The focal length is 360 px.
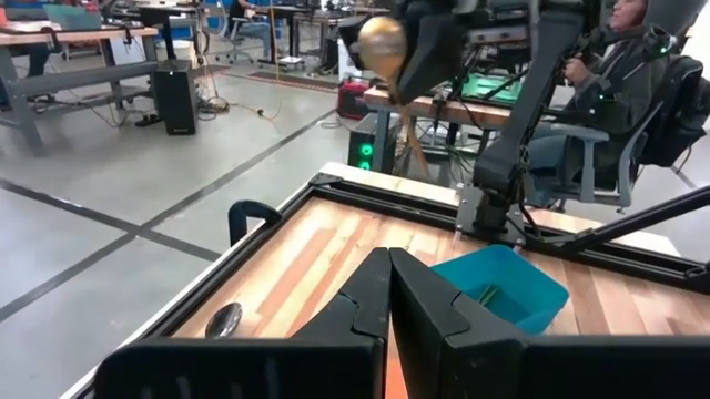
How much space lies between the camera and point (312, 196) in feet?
2.55

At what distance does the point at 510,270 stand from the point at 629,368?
549 mm

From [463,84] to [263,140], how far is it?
86.88 inches

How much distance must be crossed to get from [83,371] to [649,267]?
171.7 centimetres

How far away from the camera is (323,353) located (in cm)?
3.5

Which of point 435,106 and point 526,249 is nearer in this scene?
point 526,249

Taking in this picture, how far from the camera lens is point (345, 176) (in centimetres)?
85.0

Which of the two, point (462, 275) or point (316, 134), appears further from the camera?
point (316, 134)

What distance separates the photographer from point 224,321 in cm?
45.6

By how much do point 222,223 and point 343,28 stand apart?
2.03 meters

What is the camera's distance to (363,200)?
2.464 feet

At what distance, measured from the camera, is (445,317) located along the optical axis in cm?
6.4

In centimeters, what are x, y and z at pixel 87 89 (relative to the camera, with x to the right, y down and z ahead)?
(-292.1, -122.4, 384.2)

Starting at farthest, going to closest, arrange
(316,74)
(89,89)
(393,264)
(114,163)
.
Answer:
(316,74) → (89,89) → (114,163) → (393,264)

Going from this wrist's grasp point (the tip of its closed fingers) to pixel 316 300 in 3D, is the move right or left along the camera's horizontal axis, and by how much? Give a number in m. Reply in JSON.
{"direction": "left", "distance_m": 0.069}

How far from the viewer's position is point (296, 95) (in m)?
4.84

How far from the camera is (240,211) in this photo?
2.116ft

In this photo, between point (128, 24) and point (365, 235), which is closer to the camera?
point (365, 235)

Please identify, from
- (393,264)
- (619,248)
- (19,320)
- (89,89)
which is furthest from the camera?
(89,89)

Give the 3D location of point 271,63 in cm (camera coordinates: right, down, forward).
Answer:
(-143.6, -231.7, 598.1)

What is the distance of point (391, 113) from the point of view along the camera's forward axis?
194.7cm

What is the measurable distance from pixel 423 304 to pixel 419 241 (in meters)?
0.61

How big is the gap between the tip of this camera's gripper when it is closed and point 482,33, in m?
0.28

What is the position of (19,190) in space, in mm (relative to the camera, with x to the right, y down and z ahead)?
(-2206, -80, 2321)

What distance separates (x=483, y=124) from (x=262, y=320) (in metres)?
1.40

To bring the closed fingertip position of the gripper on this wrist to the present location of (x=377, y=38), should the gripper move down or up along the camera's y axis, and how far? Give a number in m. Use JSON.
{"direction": "up", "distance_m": 0.159}

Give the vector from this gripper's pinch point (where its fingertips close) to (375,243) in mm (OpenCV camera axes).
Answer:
(23, 55, 543)
